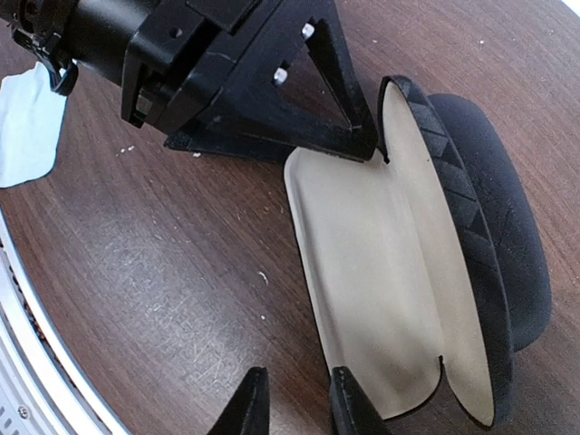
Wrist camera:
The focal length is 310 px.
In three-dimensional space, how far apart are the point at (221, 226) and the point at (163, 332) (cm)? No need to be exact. 7 centimetres.
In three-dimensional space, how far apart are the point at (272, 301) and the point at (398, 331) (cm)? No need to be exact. 7 centimetres.
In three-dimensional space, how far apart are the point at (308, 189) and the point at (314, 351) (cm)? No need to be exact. 9 centimetres.
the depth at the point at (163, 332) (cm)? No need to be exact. 16 centimetres.
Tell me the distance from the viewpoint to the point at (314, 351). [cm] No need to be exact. 16 centimetres.
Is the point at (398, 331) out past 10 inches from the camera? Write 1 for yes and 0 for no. 0
